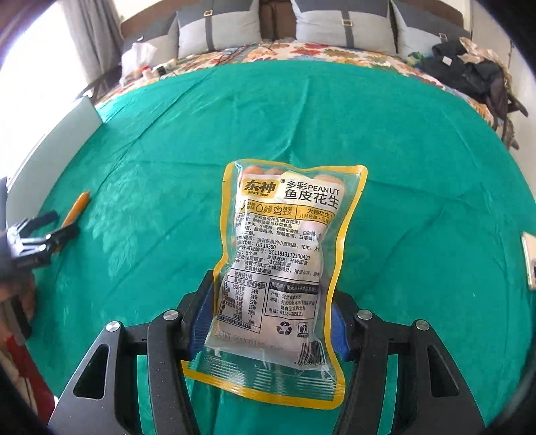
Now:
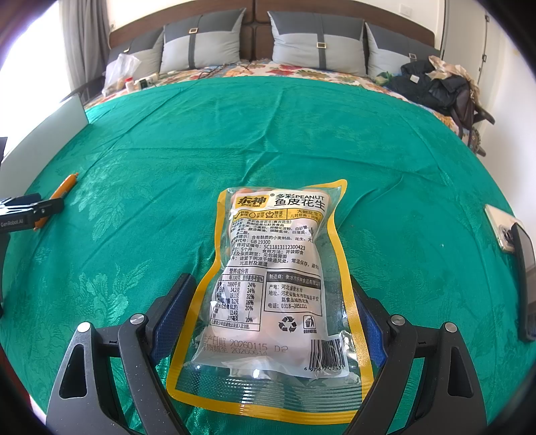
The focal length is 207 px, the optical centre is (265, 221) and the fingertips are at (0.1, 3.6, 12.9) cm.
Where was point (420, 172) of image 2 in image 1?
[464, 195]
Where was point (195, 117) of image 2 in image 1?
[210, 119]
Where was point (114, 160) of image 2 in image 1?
[126, 176]
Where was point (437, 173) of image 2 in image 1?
[480, 194]
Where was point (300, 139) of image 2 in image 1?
[331, 150]
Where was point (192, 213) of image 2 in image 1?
[207, 258]
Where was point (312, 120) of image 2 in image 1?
[344, 122]
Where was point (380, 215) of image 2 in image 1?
[416, 261]
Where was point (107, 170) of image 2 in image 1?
[119, 188]
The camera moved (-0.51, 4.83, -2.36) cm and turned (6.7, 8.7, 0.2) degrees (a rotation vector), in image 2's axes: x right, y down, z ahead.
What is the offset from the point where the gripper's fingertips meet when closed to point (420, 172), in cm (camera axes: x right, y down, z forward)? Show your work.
Match in image 1: (464, 195)
Lens distortion: too large to triangulate
Depth ≈ 19.0 cm
Right of the camera ≈ 18.6 cm
Down from the camera ≈ -5.9 cm
From the fingertips = (right, down, depth) - fingertips = (18.6, -5.9, 19.0) - (0.1, 3.6, 12.9) = (18.5, -9.5, 6.1) cm
Is that point where the fingertips would close? no
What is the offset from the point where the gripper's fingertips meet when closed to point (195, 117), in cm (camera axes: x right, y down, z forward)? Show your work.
Match in image 1: (210, 119)
Lens distortion: too large to triangulate
Depth ≈ 27.0 cm
Right of the camera ≈ -10.6 cm
Down from the camera ≈ -15.7 cm
From the fingertips = (right, down, depth) - fingertips = (-10.6, -15.7, 27.0) - (0.1, 3.6, 12.9) = (-10.7, -19.3, 14.1) cm
Is that point where the fingertips would close? no
